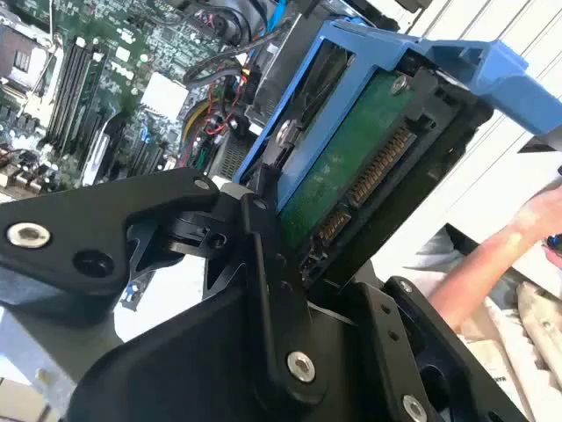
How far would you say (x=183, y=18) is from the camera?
14.98 inches

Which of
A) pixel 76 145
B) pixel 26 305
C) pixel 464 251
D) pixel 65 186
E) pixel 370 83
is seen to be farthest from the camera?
pixel 464 251

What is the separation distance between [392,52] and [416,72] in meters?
0.012

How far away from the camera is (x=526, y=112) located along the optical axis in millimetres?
77

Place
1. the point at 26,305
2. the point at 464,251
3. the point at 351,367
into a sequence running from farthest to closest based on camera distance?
the point at 464,251
the point at 351,367
the point at 26,305

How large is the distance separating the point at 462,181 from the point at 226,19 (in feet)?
1.278

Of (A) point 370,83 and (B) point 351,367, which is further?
(A) point 370,83

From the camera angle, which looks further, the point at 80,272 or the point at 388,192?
the point at 388,192

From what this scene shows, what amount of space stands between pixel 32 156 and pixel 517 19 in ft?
2.050

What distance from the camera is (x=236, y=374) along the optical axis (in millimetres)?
66

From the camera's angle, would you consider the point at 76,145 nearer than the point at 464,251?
Yes

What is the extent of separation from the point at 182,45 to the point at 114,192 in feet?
1.198

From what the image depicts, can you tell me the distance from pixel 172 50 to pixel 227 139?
12.1 centimetres

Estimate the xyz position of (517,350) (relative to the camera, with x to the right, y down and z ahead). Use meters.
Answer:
(0.504, 0.299, 0.729)

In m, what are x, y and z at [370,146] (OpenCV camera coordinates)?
(0.026, -0.018, 0.100)

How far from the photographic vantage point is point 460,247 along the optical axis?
79.7cm

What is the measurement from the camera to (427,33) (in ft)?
1.333

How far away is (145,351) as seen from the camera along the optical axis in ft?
0.199

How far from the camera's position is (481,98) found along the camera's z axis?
0.260ft

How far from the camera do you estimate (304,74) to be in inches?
6.94

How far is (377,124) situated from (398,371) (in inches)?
2.57

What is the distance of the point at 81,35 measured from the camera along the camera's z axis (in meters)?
0.388

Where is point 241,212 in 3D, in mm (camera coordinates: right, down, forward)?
(-12, 1, 110)
